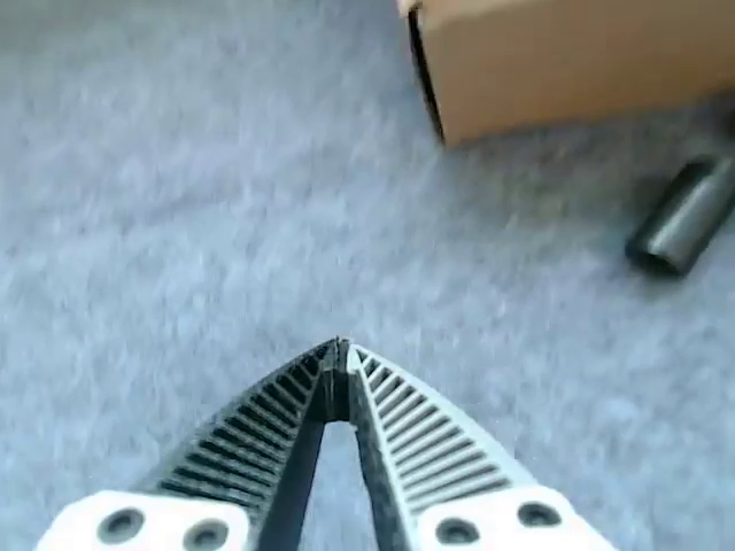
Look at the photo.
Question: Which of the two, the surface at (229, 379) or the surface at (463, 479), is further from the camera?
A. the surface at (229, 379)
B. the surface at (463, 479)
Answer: A

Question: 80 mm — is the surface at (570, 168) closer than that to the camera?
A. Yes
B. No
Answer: B

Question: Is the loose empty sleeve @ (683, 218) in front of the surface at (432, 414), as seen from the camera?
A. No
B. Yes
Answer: A

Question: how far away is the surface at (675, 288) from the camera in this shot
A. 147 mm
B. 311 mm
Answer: A

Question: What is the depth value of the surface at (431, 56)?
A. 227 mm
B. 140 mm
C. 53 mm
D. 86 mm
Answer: B

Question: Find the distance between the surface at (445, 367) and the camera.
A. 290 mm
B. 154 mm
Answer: B

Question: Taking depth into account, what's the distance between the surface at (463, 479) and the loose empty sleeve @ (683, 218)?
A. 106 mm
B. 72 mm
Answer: A

